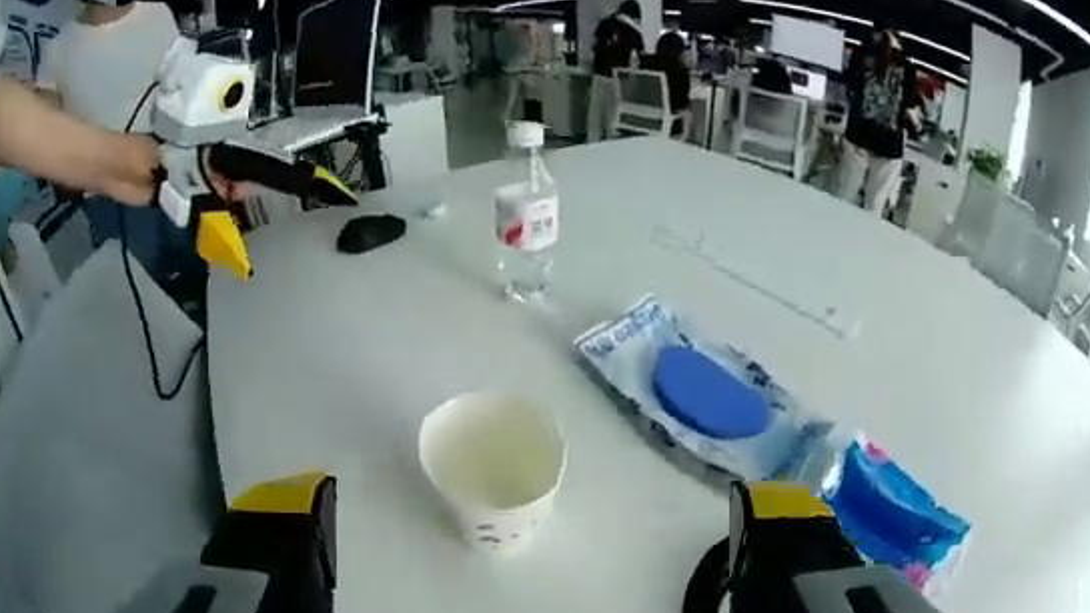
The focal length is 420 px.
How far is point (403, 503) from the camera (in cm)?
24.2
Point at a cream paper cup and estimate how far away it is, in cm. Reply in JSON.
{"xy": [491, 449], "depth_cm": 22.8}
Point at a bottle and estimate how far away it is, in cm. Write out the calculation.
Position in the image: (525, 207)
Edge pixels: (495, 211), (558, 211)
Size in pixels = 558 - 495 = 63 px
Physical size ≈ 5.7 cm
Distance = focal length · physical size / size in pixels = 420 · 5.7 / 63 = 38.0 cm
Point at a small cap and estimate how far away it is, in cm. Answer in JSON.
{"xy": [521, 133], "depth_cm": 34.7}
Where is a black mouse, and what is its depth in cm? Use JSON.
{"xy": [365, 233], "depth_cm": 53.0}
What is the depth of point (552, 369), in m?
0.349
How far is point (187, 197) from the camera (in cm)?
18.6
